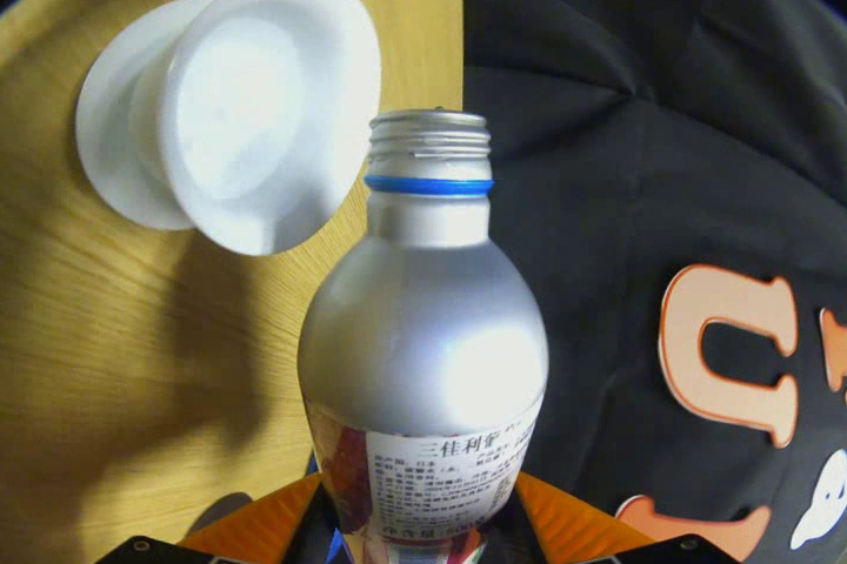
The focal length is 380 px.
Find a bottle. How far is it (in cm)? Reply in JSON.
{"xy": [422, 335], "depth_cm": 7.3}
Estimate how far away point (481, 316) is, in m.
0.075
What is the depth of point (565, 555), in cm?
7.7
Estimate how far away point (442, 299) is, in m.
0.074
